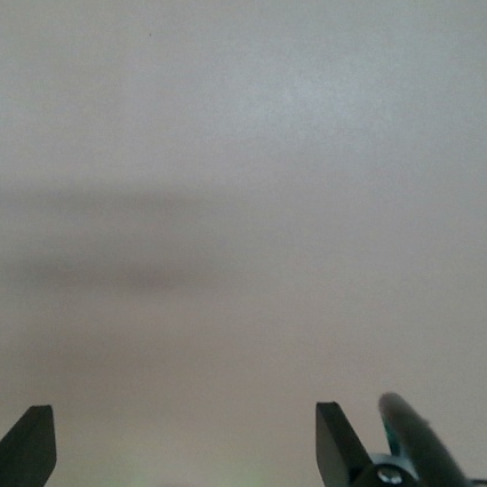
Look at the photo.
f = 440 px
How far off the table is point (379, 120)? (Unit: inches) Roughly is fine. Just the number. 0
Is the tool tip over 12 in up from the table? Yes
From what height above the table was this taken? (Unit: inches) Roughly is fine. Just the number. 22
